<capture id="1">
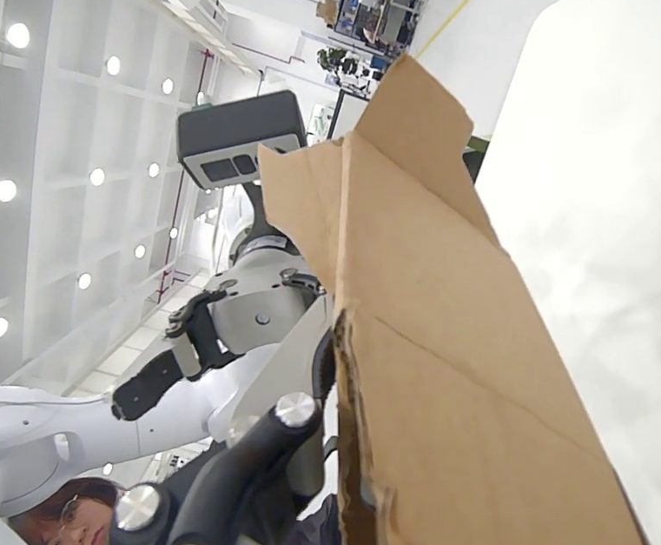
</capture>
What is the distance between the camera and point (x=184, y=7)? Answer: 5.25 m
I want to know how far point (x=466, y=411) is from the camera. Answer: 0.07 m
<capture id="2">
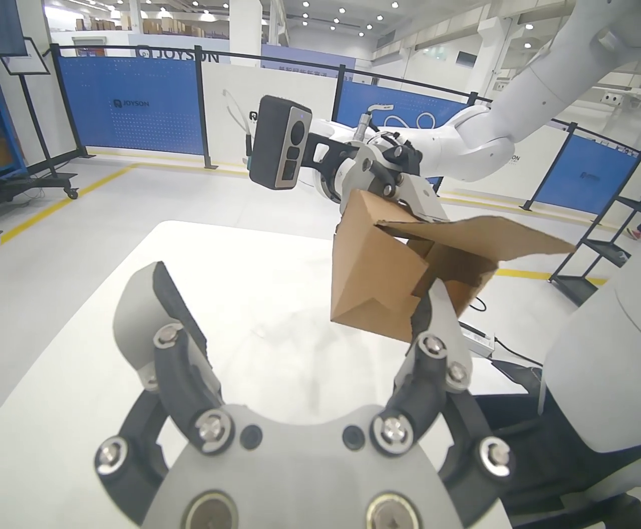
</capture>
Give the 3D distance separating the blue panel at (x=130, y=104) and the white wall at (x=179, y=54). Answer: 0.76 m
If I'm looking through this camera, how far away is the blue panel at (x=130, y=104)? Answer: 2.48 m
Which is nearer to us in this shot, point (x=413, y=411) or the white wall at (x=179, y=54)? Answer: point (x=413, y=411)
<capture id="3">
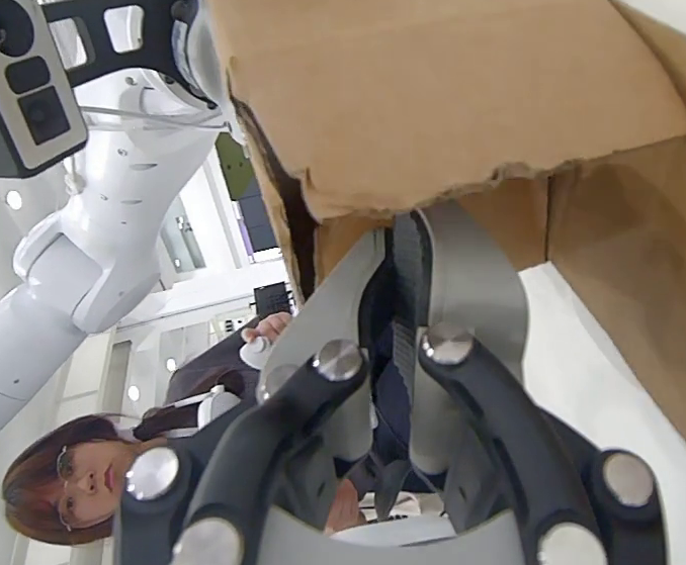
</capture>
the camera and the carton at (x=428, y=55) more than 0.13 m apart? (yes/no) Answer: no
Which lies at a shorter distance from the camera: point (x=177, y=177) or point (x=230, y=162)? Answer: point (x=177, y=177)
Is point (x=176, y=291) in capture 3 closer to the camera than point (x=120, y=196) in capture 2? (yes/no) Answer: no
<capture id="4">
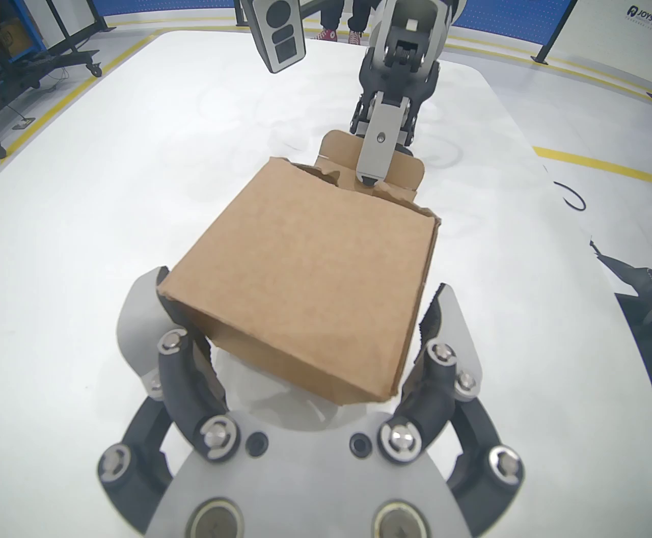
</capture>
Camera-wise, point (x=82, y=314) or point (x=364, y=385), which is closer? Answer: point (x=364, y=385)
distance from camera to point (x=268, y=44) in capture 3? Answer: 0.09 m
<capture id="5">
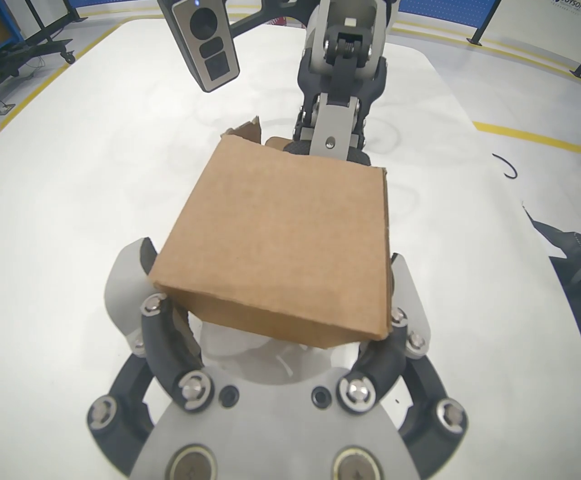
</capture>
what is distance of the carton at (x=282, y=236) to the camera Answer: 0.09 m
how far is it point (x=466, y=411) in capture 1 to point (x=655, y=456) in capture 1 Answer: 0.25 m
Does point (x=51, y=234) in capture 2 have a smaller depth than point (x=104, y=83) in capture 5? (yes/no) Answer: no
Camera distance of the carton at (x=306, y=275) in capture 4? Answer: 0.09 m
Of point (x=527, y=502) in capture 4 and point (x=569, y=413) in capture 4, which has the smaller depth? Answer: point (x=527, y=502) in capture 4
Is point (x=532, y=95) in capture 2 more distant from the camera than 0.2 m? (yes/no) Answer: yes
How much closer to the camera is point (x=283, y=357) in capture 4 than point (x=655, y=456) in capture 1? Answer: 0.14 m
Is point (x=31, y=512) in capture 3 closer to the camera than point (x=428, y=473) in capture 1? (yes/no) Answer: no
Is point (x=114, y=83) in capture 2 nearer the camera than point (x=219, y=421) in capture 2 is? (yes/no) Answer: no
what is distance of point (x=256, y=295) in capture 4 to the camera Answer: 0.09 m
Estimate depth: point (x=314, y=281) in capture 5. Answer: 0.08 m
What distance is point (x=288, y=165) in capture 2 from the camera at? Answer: 0.20 m
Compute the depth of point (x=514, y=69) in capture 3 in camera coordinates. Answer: 0.08 m
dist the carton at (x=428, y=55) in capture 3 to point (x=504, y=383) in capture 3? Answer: 0.06 m
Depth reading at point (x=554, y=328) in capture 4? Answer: 0.17 m
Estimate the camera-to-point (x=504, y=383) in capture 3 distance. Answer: 0.08 m
